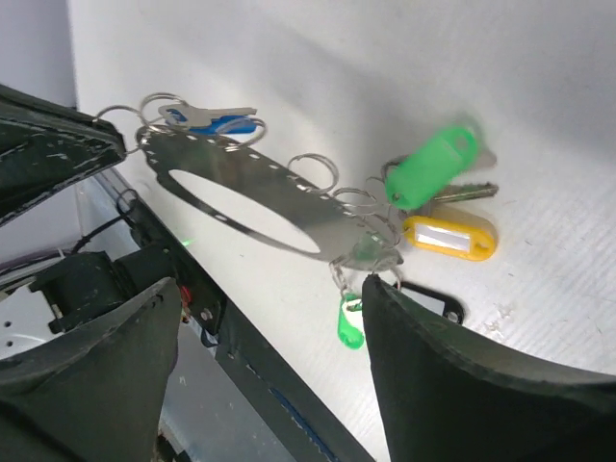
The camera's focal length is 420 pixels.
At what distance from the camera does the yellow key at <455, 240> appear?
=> I'd say 224mm.
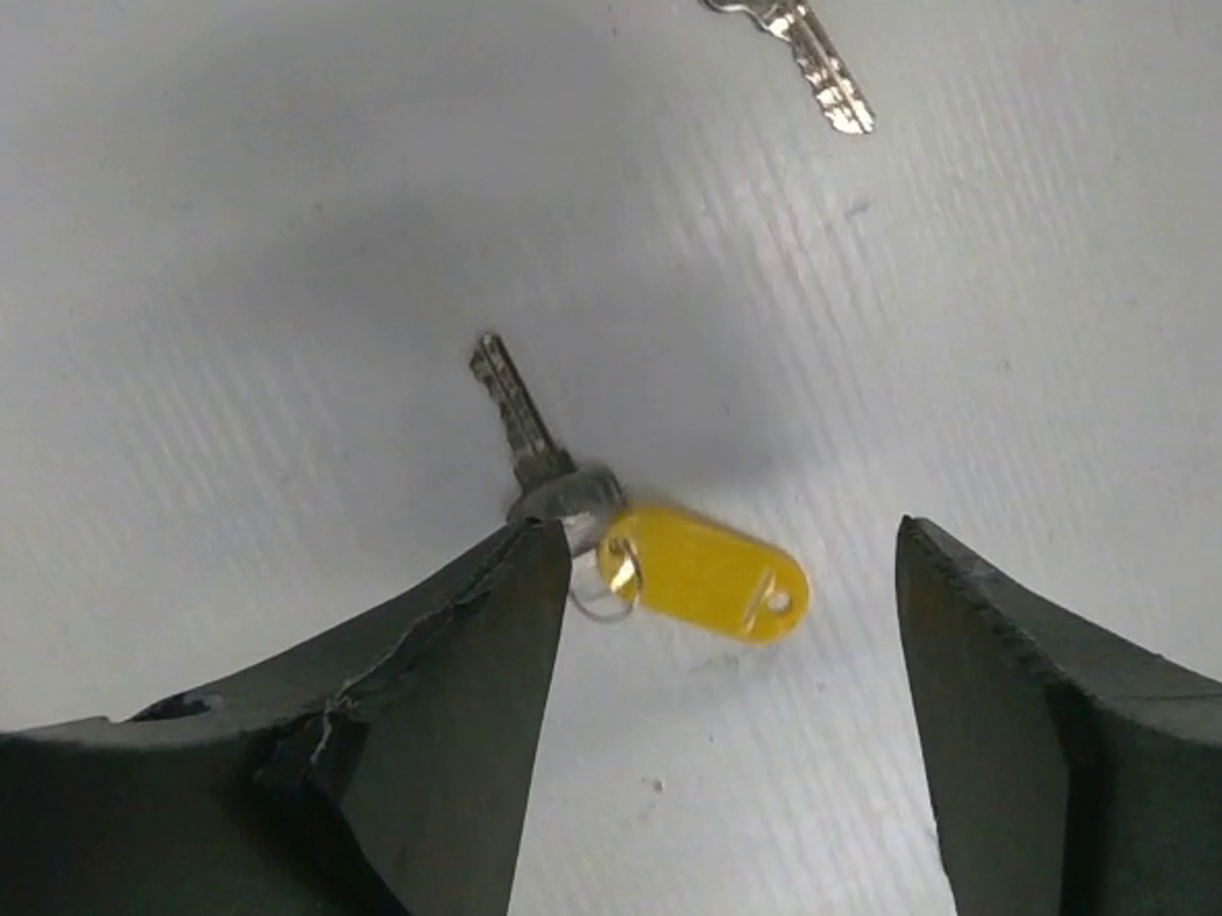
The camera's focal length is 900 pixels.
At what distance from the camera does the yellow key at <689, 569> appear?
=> I'd say 168mm.
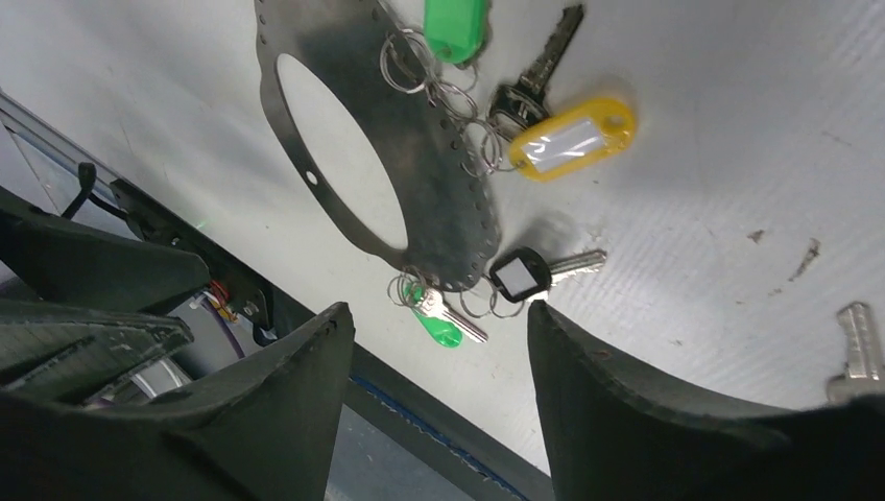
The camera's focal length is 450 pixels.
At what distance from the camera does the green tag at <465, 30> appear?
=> I'd say 159mm.
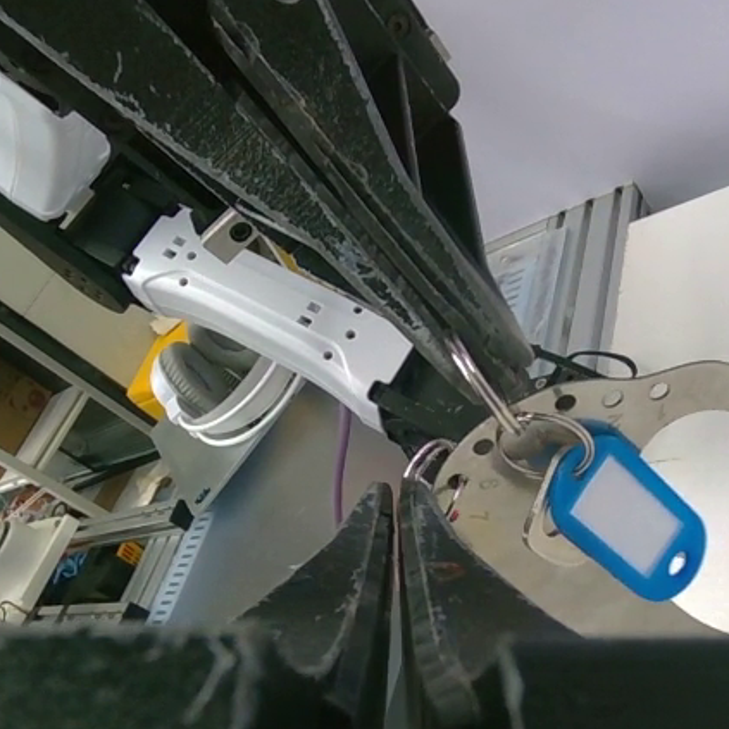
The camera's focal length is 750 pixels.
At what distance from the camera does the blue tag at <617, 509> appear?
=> I'd say 154mm.
